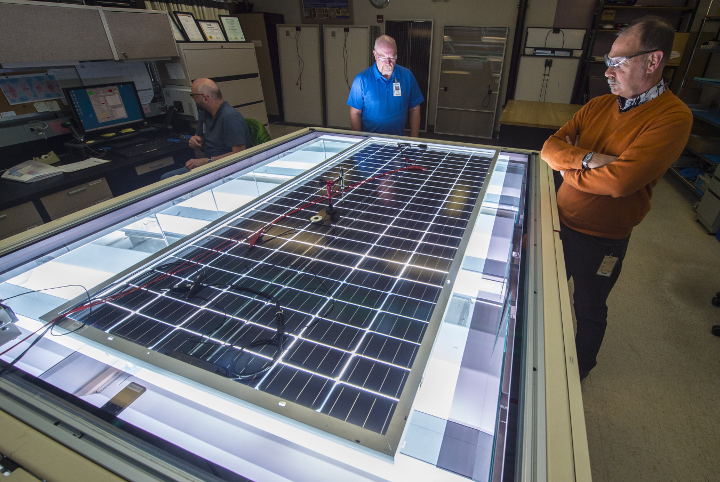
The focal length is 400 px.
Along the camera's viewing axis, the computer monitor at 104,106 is 2.99 metres out.
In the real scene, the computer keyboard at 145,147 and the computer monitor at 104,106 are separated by 0.46 metres, point to point.
